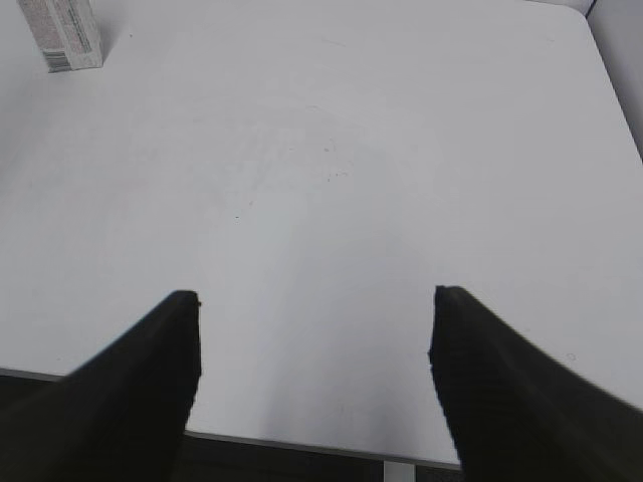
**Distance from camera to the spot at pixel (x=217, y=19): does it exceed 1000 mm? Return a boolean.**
false

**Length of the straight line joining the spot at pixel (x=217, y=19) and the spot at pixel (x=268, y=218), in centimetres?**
about 30.2 cm

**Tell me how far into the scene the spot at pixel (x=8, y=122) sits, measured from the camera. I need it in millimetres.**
about 464 mm

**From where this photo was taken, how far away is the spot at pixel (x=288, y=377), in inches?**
about 13.4 in

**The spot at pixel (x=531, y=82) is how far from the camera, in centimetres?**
about 56.0 cm

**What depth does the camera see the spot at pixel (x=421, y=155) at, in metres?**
about 0.480 m

